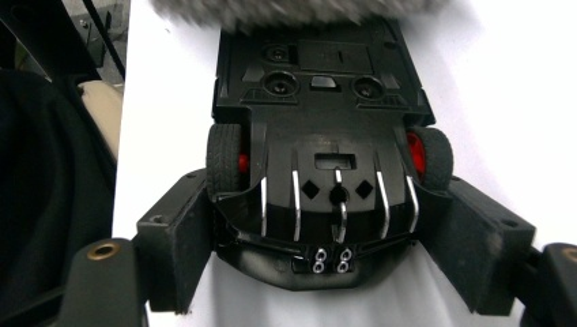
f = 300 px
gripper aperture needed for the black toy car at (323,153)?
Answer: Around 6.8 cm
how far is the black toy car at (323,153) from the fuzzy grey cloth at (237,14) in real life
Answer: Around 5.7 cm
